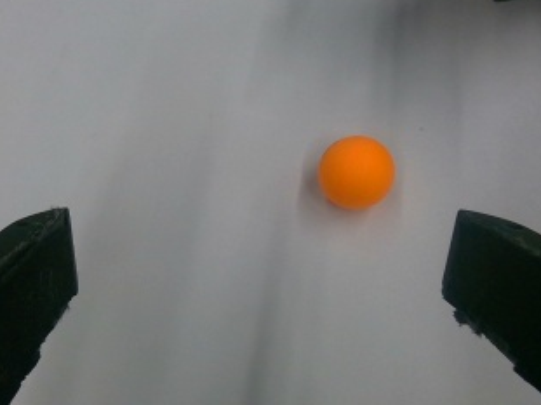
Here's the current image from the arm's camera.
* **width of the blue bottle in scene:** not in frame
* **depth of the ball:** 192 mm
